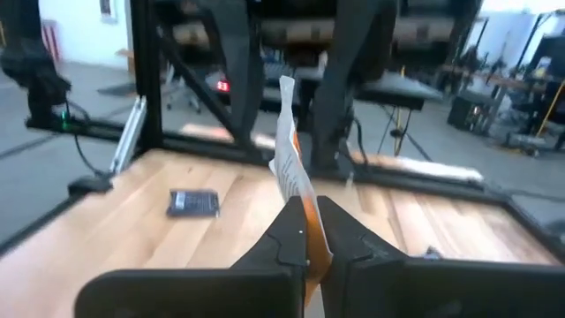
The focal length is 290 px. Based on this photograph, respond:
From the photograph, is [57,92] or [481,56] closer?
[57,92]

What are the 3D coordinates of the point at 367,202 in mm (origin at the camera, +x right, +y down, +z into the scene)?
(158, 76, 516)

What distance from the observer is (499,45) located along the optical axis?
4.158 metres

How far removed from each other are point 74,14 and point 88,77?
105.5cm

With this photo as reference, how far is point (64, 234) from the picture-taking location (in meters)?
0.354

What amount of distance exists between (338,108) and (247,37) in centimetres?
6.5

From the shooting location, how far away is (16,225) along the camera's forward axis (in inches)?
14.00

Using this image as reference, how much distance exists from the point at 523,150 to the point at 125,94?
5.264 meters

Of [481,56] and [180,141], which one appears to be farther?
[481,56]

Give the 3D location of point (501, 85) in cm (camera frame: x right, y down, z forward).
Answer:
(315.3, -107.2, 402.6)

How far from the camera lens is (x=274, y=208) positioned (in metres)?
0.465

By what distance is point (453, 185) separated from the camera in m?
0.597

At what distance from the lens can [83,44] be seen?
4594 mm

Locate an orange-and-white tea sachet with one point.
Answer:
(291, 163)

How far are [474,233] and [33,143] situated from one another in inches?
115.17

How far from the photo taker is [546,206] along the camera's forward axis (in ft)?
8.026

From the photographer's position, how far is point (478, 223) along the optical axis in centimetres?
49.9

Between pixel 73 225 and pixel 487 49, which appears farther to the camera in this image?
pixel 487 49
